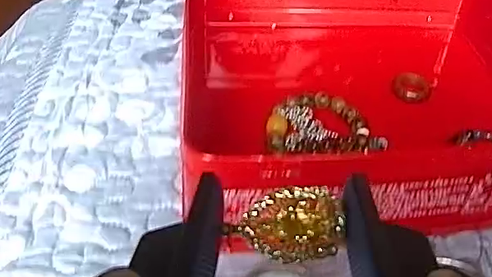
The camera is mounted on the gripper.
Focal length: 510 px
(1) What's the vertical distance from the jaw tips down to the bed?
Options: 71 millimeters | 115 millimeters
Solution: 115 millimeters
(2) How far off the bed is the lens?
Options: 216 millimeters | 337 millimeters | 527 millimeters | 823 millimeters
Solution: 216 millimeters
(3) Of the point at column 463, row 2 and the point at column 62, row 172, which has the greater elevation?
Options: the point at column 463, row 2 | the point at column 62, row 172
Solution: the point at column 463, row 2
